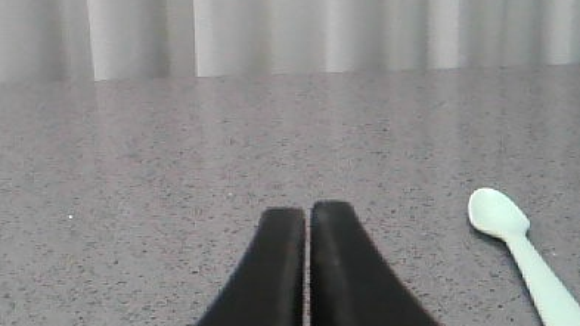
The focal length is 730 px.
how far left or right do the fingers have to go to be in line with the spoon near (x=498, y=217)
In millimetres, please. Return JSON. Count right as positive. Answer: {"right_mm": 117}
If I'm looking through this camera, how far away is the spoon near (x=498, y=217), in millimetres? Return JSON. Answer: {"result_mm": 423}
